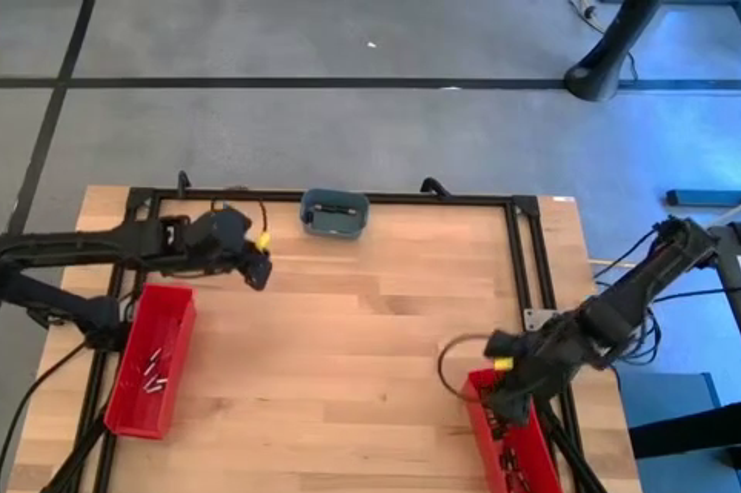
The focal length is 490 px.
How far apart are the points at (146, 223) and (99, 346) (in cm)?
36.2
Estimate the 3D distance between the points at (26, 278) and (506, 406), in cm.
76.9
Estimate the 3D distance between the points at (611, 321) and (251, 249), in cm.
56.7
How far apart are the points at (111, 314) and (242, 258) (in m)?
0.29
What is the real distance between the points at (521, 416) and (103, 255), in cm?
65.2
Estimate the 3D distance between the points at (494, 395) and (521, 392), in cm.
4.9
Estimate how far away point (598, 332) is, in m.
0.67
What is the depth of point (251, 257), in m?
0.83
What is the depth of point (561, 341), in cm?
68.5
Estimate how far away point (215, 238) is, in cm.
72.3
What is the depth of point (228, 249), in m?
0.83
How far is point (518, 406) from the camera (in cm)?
72.9
